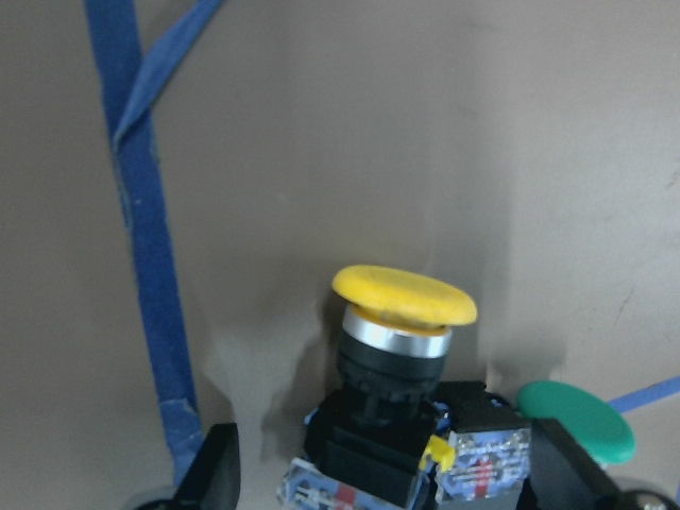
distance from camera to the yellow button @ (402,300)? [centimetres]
11.7cm
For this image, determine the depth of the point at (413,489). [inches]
4.9in
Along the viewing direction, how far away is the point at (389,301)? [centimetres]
11.7cm
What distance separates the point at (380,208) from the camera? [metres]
0.146m
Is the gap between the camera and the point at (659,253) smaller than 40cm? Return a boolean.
true
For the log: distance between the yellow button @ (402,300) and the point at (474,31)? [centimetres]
8.1cm
